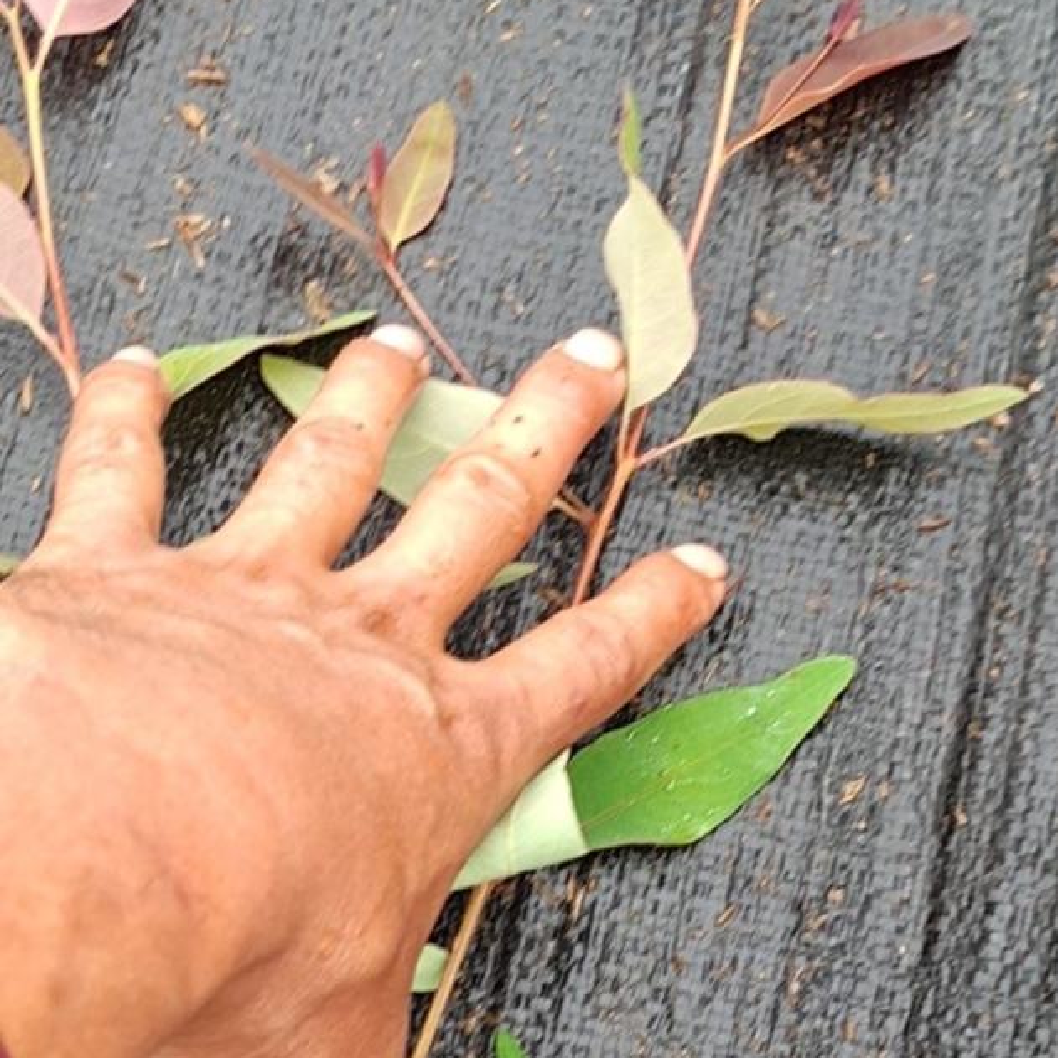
Question: Please tell me the depth of the plant stem at (602,513) as seen from the camera. Answer in inches. Digits only.
Answer: 20.7

Question: What is the true 3D distance from pixel (698,844) to the plant stem at (602,513)? Answer in inches. Digits only.
Answer: 2.6

Question: How far does the camera sit from the green leaf at (845,409)? Answer in inches. Digits only.
Answer: 19.9

Question: Checking: how far is the narrow lance-shaped leaf at (666,772) from the green leaf at (845,409)? Answer in inches. Digits only.
Answer: 3.0

Question: What's the depth to the narrow lance-shaped leaf at (666,772)? Answer in inches. Digits only.
Answer: 20.4

Question: Find the distance between pixel (698,844) and the camera. Answer in inches. Digits only.
Answer: 20.5

Question: How far would I have to move to get from pixel (912,859) to pixel (1023,991) in a straight line? Answer in inches. Digits only.
Answer: 1.3

